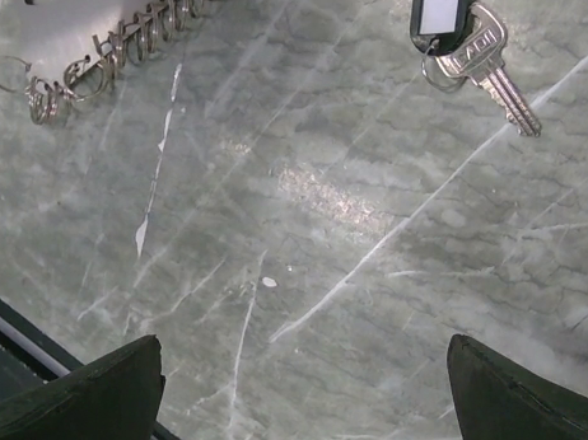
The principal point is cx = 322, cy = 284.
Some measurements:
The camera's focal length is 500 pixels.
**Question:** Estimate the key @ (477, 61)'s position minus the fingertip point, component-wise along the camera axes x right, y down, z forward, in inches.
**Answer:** (2.5, -4.0, 1.4)

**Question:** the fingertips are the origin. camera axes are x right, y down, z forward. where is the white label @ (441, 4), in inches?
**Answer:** (1.9, -4.8, 1.3)

